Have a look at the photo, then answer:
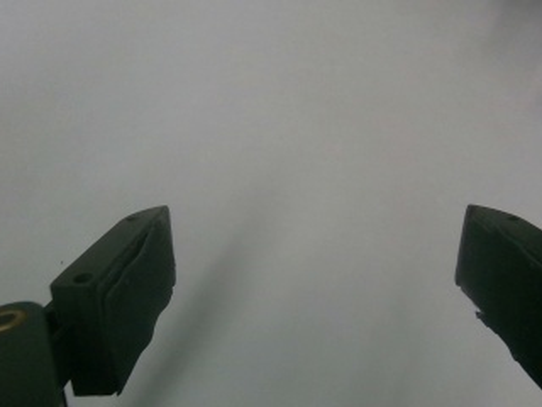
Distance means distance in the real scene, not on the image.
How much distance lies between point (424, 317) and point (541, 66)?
21.4 centimetres

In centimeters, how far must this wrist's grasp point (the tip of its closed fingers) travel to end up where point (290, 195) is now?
6.3

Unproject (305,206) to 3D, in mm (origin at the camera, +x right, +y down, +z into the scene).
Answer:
(17, 1, 175)

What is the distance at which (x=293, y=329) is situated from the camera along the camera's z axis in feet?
0.50

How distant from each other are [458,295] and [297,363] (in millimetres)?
87

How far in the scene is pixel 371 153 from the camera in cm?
19.5

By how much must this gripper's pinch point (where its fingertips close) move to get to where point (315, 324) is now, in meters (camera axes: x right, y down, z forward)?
(0.007, 0.044, 0.043)

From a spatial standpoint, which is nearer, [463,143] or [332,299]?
[332,299]

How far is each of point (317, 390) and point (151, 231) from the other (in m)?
0.10

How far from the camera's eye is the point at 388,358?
0.517ft

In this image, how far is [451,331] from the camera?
0.17m

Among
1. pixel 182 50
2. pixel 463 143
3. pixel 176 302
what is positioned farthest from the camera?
pixel 463 143

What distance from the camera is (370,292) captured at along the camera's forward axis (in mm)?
167

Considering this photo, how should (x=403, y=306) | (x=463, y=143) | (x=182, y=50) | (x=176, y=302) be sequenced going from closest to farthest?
(x=176, y=302) < (x=403, y=306) < (x=182, y=50) < (x=463, y=143)

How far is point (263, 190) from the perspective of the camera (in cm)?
17.4

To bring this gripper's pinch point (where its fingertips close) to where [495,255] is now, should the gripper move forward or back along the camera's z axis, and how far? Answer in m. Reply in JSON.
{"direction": "back", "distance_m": 0.033}

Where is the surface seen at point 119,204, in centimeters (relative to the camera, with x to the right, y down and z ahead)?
(-6.4, 0.0, 15.7)

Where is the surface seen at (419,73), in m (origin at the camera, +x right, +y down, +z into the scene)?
(0.092, -0.080, 0.226)

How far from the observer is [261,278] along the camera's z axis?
0.16m

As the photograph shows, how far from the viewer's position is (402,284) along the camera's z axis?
0.17m

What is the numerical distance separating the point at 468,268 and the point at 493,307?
11 mm

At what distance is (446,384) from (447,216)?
81 mm

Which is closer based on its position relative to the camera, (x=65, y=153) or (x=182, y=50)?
(x=65, y=153)

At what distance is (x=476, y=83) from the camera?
9.25 inches

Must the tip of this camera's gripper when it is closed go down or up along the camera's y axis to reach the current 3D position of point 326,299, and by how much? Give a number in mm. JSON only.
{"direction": "down", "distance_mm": 35}

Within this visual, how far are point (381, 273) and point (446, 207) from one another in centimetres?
5.6

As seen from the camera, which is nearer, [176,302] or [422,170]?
[176,302]
